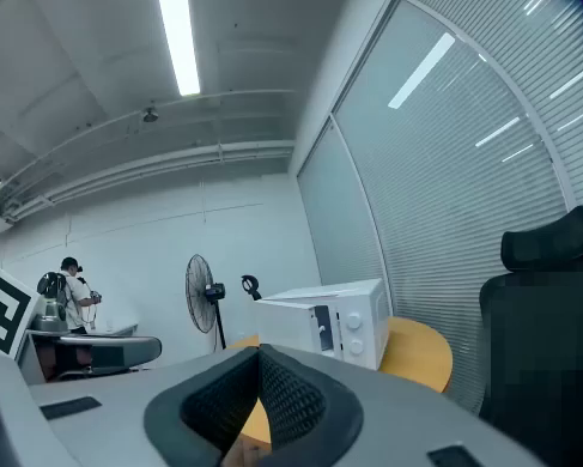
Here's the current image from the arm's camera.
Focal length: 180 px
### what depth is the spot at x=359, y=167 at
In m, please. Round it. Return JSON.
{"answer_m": 1.4}

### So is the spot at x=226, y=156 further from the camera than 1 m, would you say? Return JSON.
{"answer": true}

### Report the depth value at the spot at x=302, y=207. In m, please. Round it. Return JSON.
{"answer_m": 2.6}

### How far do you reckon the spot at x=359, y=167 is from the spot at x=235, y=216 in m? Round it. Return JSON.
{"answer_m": 1.7}

